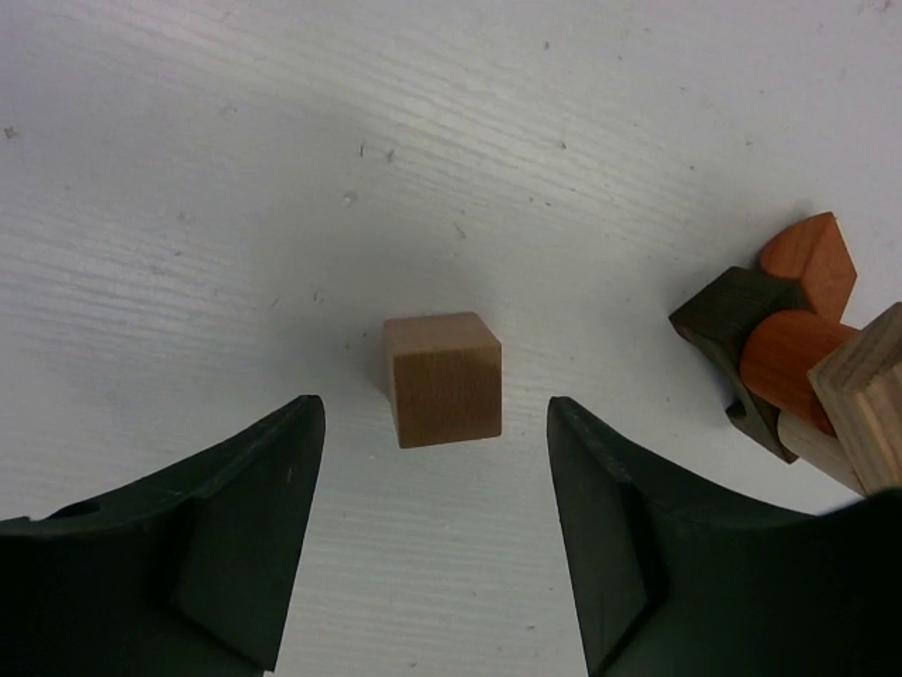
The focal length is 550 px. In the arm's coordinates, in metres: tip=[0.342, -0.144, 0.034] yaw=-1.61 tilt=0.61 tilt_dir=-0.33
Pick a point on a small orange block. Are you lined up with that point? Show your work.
Small orange block: pixel (443, 356)
Going straight down, the gripper lands at: (425, 423)
Gap right in the image: about 0.005 m
Gap up in the image: about 0.020 m
Image right, in the arm's axes = (cos(yaw), sin(yaw)) = (cos(-1.61), sin(-1.61)) = (-0.039, -0.999)
Image up, in the arm's axes = (-sin(yaw), cos(yaw)) = (0.999, -0.039)
Move = gap right * image right + gap up * image up = 0.005 * (-0.039, -0.999) + 0.020 * (0.999, -0.039) = (0.020, -0.006) m
New position = tip + move = (0.342, -0.144) + (0.020, -0.006) = (0.362, -0.150) m
Length of the move = sqrt(0.020^2 + (-0.006)^2) = 0.021 m
Lined up (within 0.02 m)? 0.021 >= 0.02, so no
